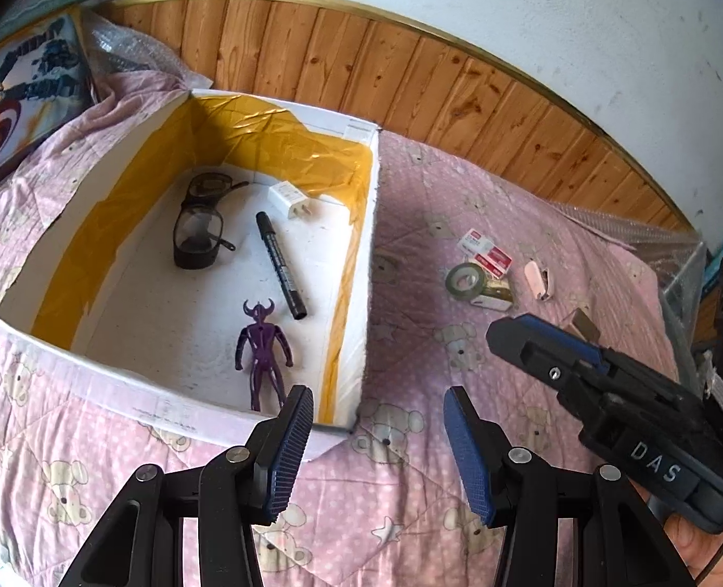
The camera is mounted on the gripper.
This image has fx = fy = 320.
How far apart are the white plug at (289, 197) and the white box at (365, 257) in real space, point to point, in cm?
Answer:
It's about 20.3 cm.
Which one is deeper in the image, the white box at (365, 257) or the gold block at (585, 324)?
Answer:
Farther: the gold block
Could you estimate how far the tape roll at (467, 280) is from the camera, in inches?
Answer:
Roughly 13.9 in from the viewpoint.
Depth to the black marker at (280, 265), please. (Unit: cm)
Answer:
It's about 30.1 cm away.
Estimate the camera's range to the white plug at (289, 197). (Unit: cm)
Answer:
Looks like 34.7 cm.
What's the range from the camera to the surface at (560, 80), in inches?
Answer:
Estimated at 16.5 in.
